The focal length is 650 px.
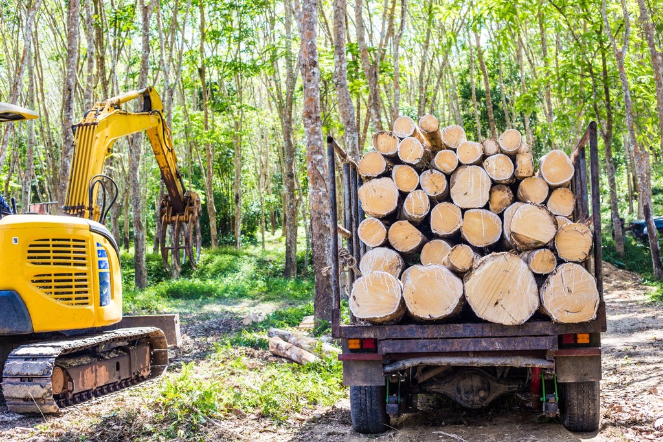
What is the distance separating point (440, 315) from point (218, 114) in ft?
68.7

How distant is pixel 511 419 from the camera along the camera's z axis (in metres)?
5.91

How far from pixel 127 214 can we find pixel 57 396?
71.1 ft

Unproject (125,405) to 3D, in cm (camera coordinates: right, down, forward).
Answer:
(-210, 188, 667)

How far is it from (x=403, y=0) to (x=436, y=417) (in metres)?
13.9

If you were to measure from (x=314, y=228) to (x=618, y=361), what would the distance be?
212 inches

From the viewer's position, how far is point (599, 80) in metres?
18.8

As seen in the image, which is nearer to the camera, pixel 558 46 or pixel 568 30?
pixel 568 30

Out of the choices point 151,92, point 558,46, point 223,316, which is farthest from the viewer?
point 558,46

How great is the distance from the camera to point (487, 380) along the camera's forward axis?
552 centimetres

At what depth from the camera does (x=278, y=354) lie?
9117 mm

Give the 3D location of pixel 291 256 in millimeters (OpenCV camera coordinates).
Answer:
(-1272, 1127, 20891)

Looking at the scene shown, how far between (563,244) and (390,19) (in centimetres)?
1505

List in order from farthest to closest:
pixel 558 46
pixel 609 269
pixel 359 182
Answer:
pixel 558 46, pixel 609 269, pixel 359 182

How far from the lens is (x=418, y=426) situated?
19.1 feet

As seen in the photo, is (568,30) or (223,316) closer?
(223,316)

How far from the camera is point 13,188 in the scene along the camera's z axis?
31.5 m

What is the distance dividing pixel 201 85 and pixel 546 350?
26603 mm

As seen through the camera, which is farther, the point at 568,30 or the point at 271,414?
the point at 568,30

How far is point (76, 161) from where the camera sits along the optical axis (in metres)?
7.58

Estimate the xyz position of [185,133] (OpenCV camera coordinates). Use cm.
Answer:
(-581, -347, 2603)

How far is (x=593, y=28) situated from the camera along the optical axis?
17812 millimetres

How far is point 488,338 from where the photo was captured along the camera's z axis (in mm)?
5137
